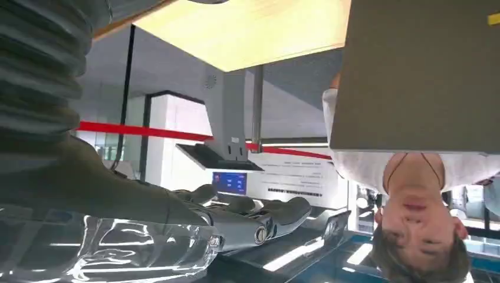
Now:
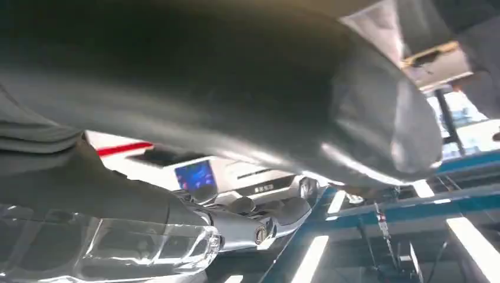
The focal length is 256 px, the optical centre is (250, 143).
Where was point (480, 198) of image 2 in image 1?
out of view
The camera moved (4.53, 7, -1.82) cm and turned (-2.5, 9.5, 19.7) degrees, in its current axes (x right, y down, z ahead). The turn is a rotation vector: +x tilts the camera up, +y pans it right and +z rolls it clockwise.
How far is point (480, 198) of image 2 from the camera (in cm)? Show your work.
Match in image 1: out of view, so can't triangulate
Depth ≈ 319.2 cm
